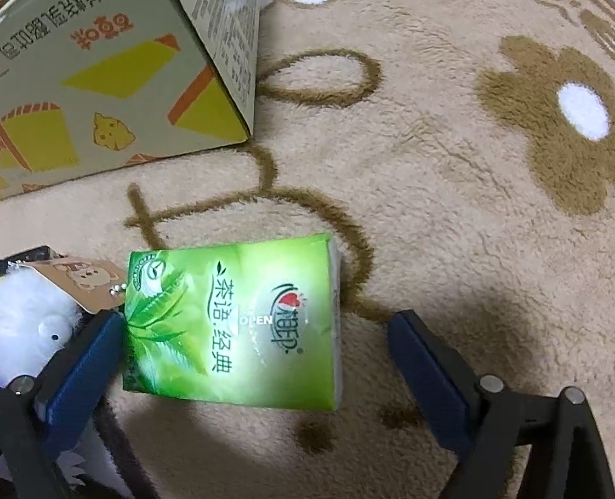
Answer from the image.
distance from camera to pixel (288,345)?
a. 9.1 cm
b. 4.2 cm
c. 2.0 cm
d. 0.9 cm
a
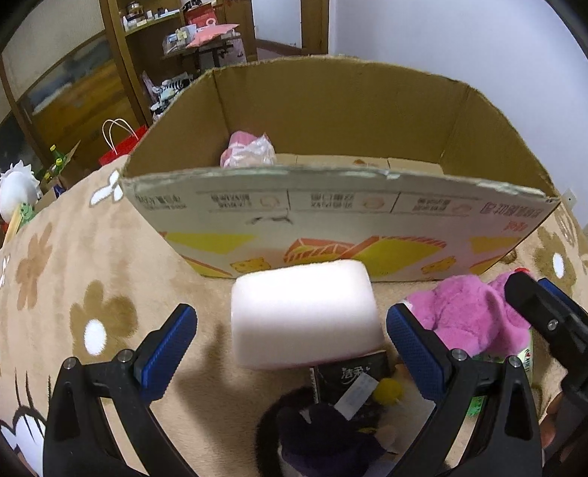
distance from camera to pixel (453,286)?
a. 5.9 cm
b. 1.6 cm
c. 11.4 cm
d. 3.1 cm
c
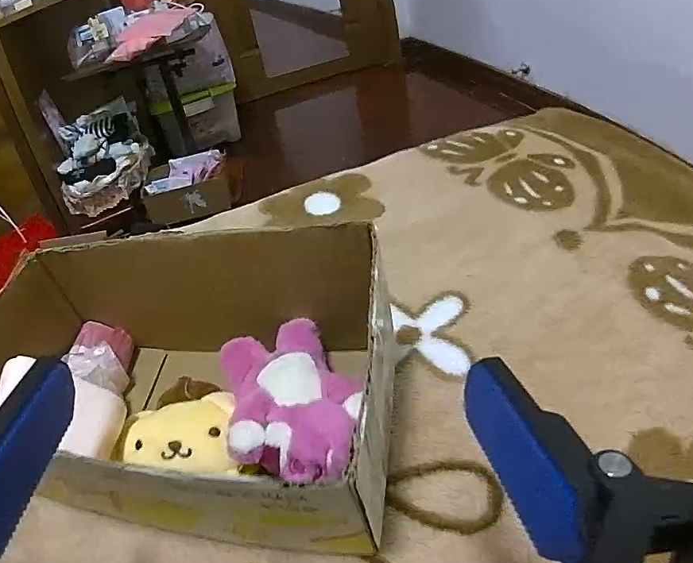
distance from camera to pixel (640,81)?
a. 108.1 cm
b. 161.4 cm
a
